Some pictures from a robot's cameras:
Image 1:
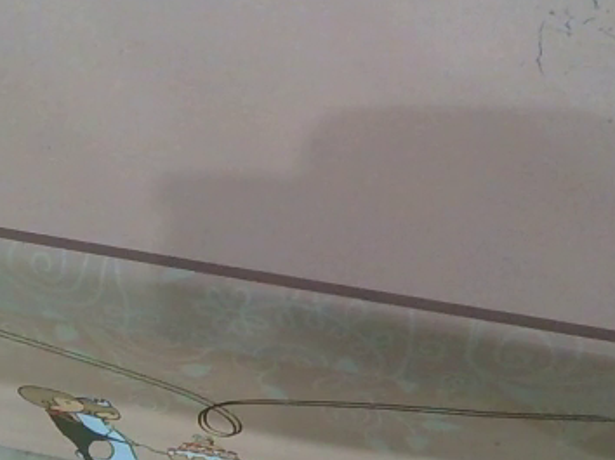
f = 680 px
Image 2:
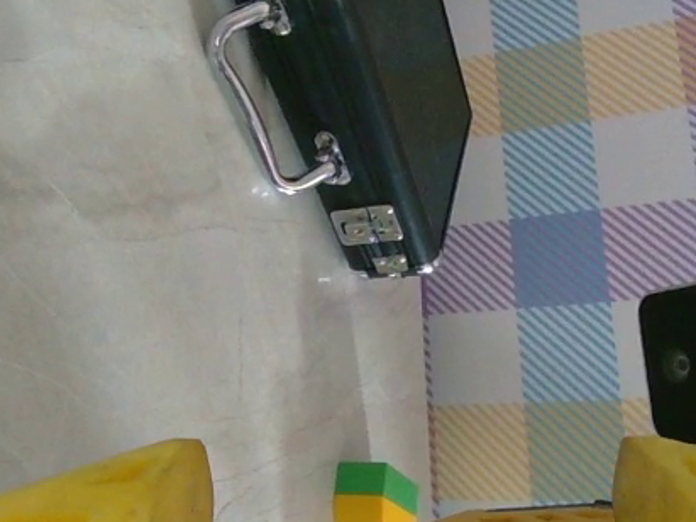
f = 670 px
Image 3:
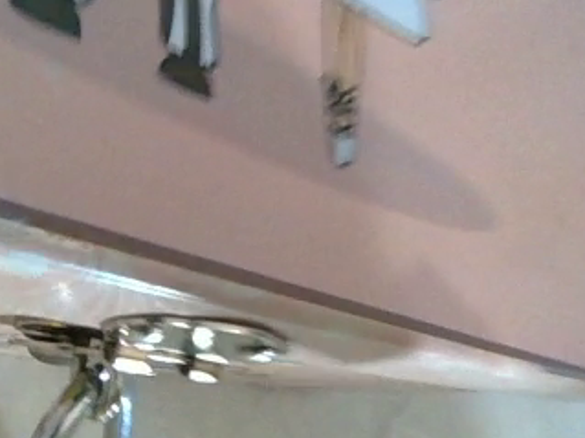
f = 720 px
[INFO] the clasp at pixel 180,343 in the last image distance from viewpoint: 7.4 cm
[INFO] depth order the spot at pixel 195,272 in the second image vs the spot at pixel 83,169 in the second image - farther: The spot at pixel 195,272 in the second image
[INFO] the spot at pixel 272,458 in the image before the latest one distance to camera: 35.2 cm
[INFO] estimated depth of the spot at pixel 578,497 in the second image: 59.4 cm
